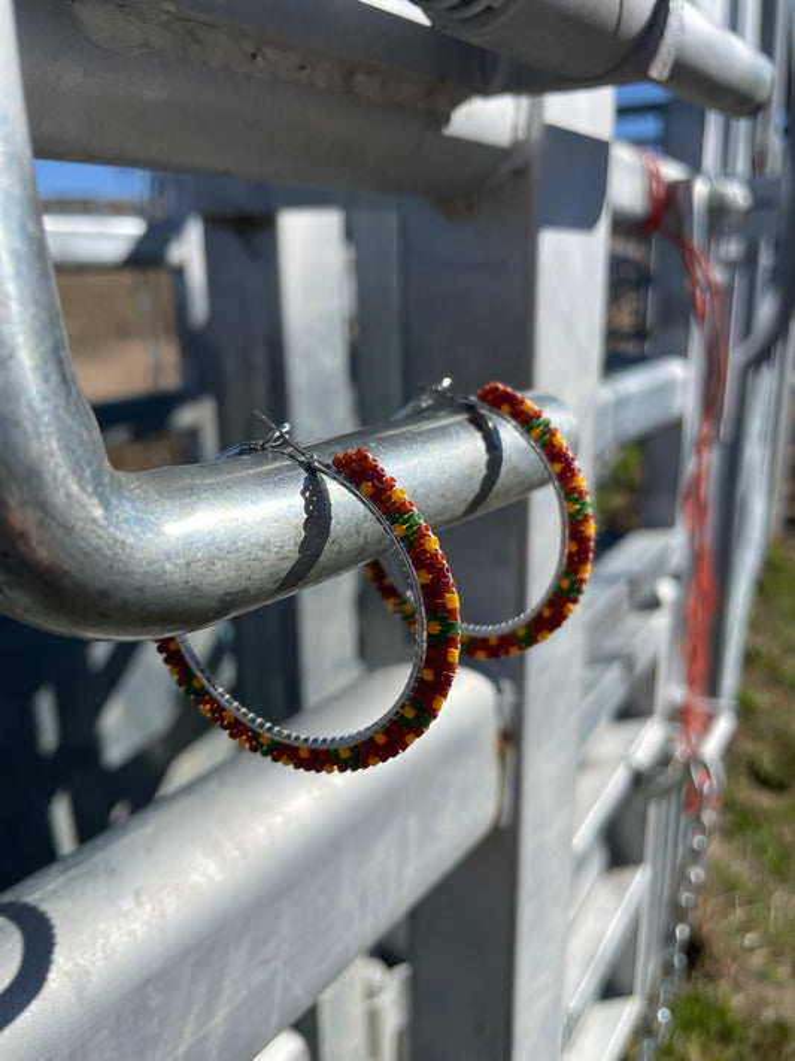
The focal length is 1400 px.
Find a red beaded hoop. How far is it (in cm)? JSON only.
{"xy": [425, 658], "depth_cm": 24.6}
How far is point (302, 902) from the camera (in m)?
0.309
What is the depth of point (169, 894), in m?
0.285
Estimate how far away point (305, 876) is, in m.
0.308
